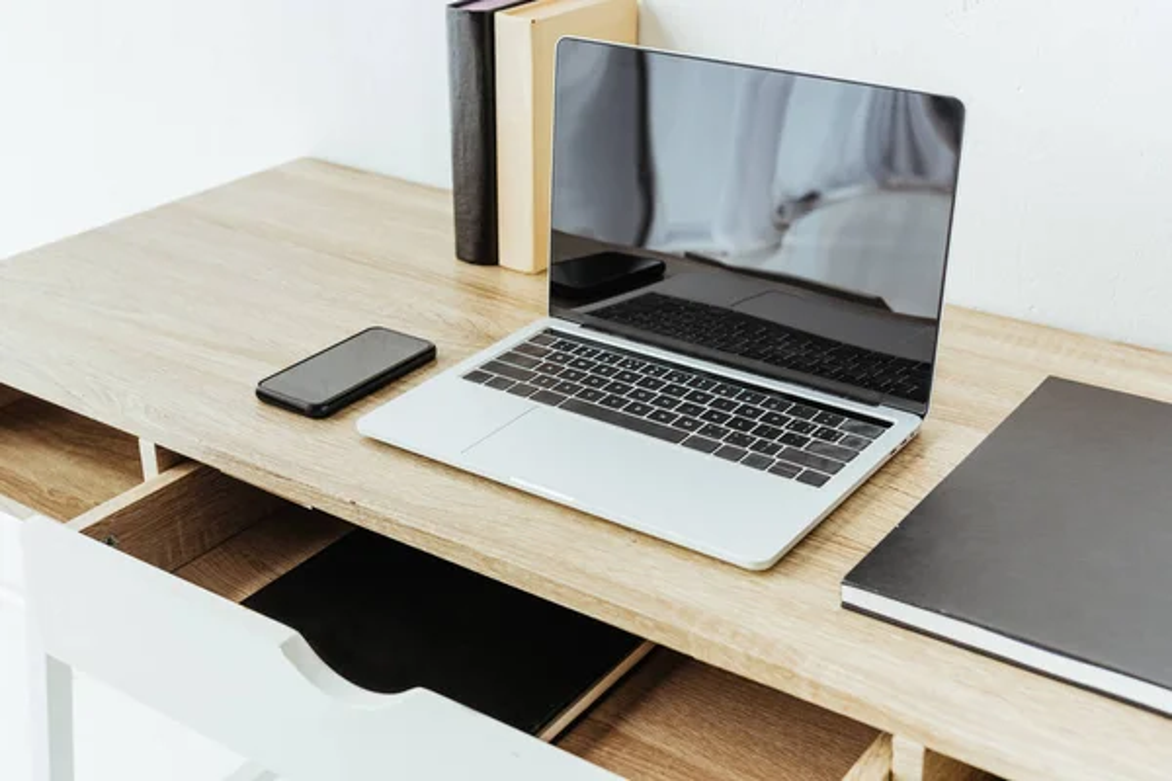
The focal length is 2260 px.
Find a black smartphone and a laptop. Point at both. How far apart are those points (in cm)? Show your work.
Black smartphone: pixel (344, 371), depth ≈ 151.5 cm
Laptop: pixel (715, 303), depth ≈ 150.2 cm
Difference in the image plane ≈ 25.3 cm
Depth difference = 151.5 - 150.2 = 1.3 cm
Straight-line distance = √(difference in the image plane² + depth difference²) = √(25.3² + 1.3²) = 25.3 cm
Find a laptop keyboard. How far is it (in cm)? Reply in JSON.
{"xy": [682, 405], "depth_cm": 145.7}
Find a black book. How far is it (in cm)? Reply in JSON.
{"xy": [448, 631], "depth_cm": 147.0}
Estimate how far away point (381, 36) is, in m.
1.876
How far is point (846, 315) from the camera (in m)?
1.443
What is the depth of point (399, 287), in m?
1.672
